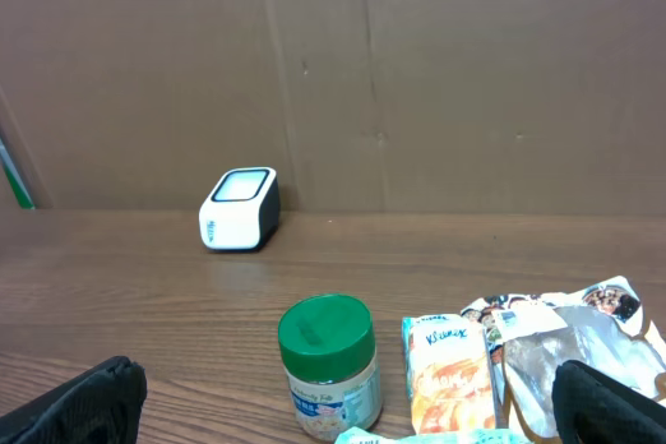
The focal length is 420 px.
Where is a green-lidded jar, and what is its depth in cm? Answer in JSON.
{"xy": [327, 342], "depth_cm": 26.3}
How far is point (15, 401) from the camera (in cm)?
36.2
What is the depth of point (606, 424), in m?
0.08
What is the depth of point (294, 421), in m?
0.31
